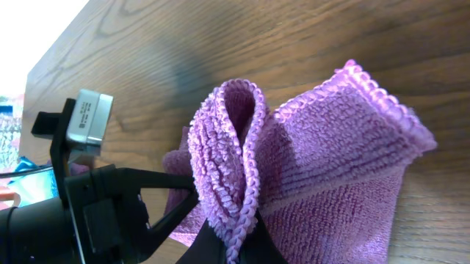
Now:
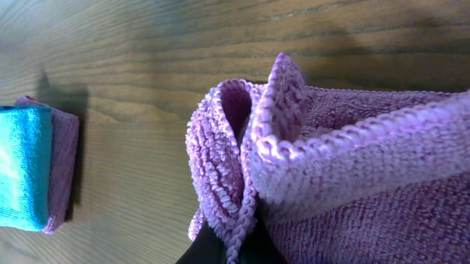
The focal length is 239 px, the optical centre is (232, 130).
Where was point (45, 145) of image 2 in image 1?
hidden
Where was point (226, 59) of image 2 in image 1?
[169, 118]
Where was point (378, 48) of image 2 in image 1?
hidden
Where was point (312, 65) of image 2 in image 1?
hidden
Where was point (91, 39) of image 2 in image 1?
hidden
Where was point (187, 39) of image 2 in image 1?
[149, 107]
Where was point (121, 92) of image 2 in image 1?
[115, 145]
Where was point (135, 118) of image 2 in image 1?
[124, 162]
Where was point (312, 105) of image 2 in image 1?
hidden
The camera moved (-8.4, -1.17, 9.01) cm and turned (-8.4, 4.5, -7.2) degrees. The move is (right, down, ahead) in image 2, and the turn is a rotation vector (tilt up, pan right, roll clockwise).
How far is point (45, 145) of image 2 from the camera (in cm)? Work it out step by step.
Same point in image 1: hidden, so can't triangulate
Depth by eye: about 24.7 cm
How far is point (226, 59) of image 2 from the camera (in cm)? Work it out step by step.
Same point in image 1: (169, 118)
Lens distortion: small
With the camera's turn undone = (169, 118) rotated by (8.4, -4.5, 7.2) degrees = (151, 72)
Disparity in x = 151 - 226 = -75 px
Pixels from centre = 151 - 232 = -81 px
Depth = (focal length * move right - pixels from centre * move ahead) / disparity = (239 * (-8.4) - (-81) * 9.01) / (-75) = (-2007.6 - (-729.81)) / (-75) = -1277.79 / (-75) = 17.0 cm
